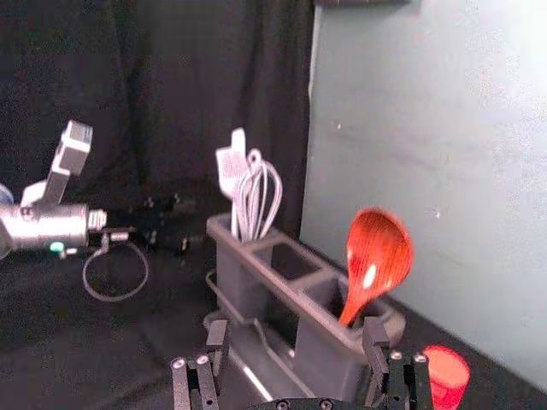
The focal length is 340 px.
Between the red cap seen at (445, 376) and the spot at (82, 100), the one closer to the camera is the red cap seen at (445, 376).
Between the spot at (172, 289) and the spot at (67, 14), the one closer to the camera is the spot at (172, 289).
Between the spot at (514, 58) and the spot at (57, 342), the one closer to the camera is the spot at (57, 342).
Between the spot at (359, 140) and the spot at (423, 120), the one closer to the camera is the spot at (423, 120).
